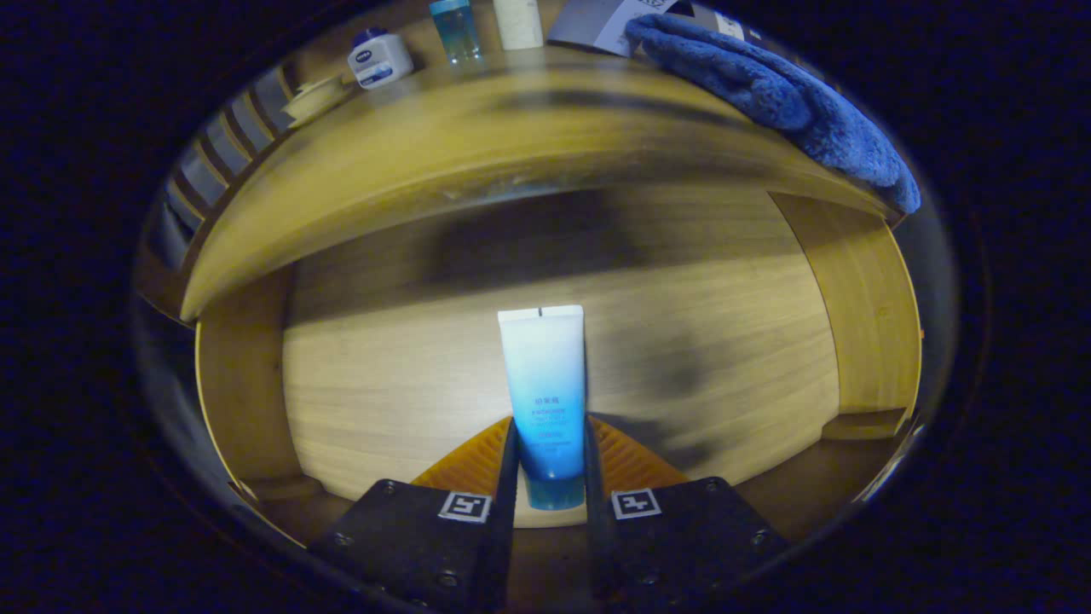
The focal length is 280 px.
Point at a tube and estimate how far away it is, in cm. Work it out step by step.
Location: (545, 384)
Edge pixels: (513, 412), (586, 405)
Size in pixels = sqrt((586 - 513)^2 + (412 - 405)^2) = 73 px
Physical size: about 3.6 cm
Depth = focal length * physical size / size in pixels = 280 * 3.6 / 73 = 13.8 cm
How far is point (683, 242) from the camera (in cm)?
19.3
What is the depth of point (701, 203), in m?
0.205
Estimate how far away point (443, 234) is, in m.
0.201
